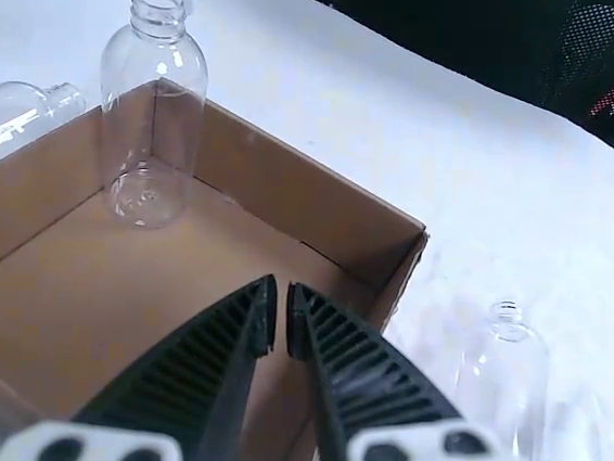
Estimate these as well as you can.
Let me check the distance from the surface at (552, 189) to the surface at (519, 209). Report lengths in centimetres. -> 4.8
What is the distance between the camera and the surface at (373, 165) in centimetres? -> 33.3
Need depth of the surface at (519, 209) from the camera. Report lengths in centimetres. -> 34.1
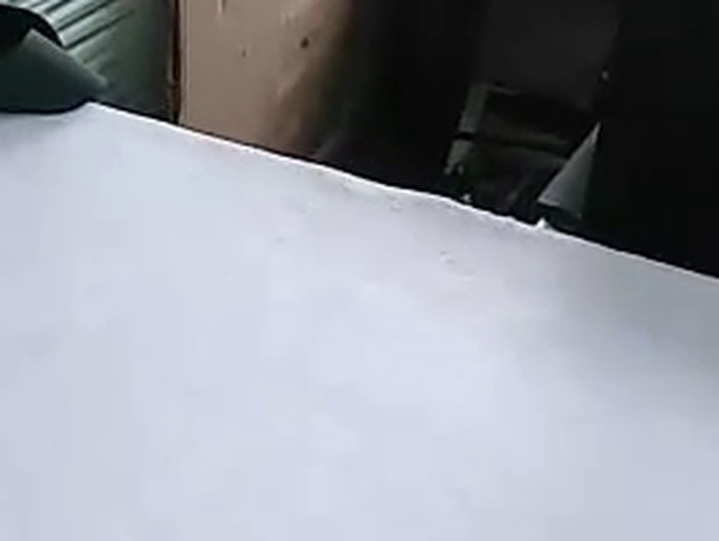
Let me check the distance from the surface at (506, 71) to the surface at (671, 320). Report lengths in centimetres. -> 160.7
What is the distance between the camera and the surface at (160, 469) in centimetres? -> 35.3
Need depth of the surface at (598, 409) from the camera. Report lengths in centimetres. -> 40.2
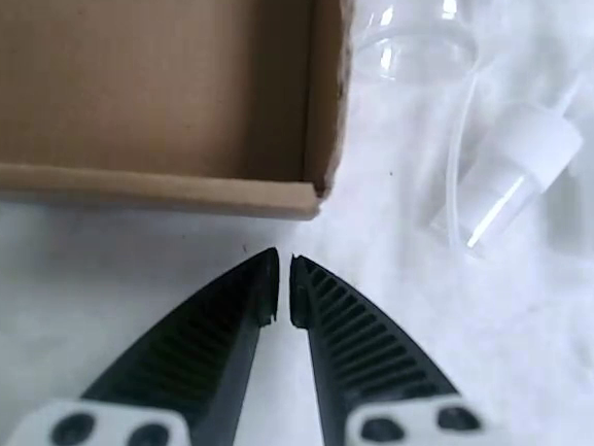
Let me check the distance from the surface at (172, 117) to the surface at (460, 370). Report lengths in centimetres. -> 13.5
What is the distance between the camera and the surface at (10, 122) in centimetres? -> 15.9
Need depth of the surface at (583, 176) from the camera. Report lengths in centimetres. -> 16.2
